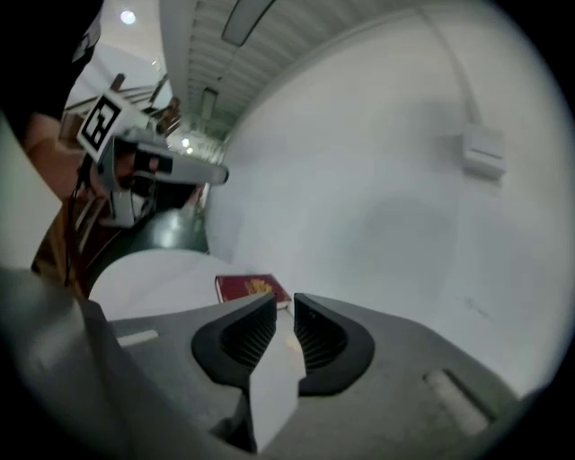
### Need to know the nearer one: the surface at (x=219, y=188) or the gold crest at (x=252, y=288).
gold crest at (x=252, y=288)

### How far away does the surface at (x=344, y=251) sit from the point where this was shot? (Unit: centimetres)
31.4

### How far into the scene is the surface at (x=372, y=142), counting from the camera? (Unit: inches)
11.1

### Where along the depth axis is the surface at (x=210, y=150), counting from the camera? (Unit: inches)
151.0

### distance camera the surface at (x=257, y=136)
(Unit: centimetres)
97.7

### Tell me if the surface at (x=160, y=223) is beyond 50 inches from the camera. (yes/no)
Yes

